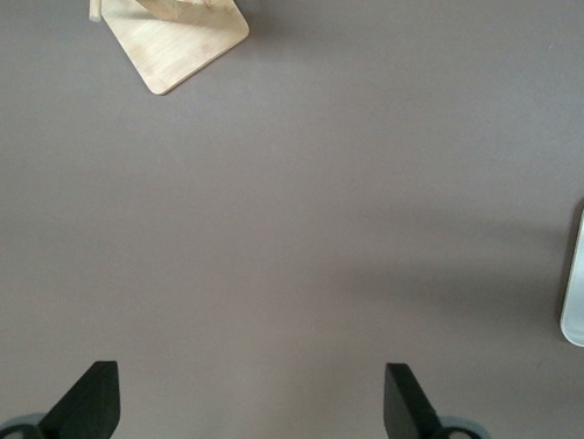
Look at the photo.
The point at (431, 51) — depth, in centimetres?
60.2 cm
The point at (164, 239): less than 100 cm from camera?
Yes
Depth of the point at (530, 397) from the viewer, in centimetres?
67.6 cm
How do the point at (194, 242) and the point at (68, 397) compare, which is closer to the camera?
The point at (68, 397)
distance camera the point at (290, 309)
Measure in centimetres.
67.1 cm
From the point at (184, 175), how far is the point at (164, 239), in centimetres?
10.0 cm
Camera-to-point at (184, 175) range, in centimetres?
64.5 cm
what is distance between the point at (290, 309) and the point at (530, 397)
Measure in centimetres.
37.9 cm
